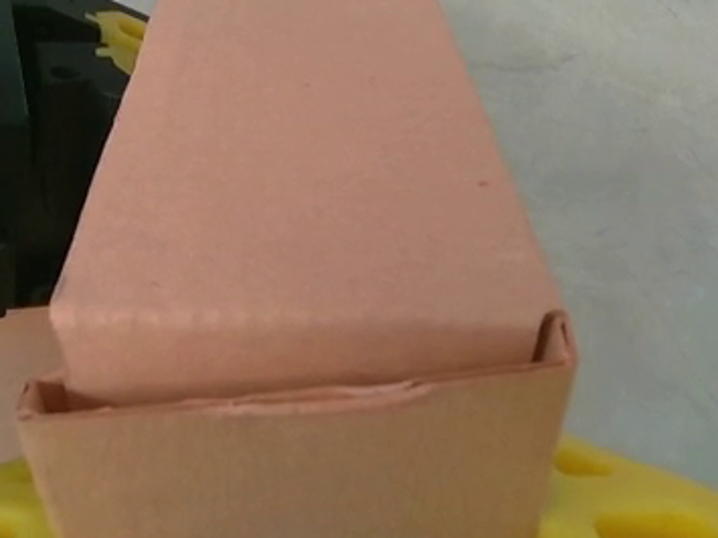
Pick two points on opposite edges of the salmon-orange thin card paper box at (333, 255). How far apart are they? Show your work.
Actual size ≈ 3.6 cm
Endpoints: (71, 255), (541, 255)
Size in pixels = 541 − 71 = 470 px
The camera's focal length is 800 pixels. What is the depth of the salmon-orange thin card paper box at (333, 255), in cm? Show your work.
Depth = focal length × actual size ÷ size in pixels = 800 × 3.6 ÷ 470 = 6.1 cm
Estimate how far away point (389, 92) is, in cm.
8.1
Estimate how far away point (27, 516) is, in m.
0.069
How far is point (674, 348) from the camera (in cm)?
31.0
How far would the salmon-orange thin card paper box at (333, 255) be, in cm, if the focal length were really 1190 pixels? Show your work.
Depth = focal length × actual size ÷ size in pixels = 1190 × 3.6 ÷ 470 = 9.1 cm
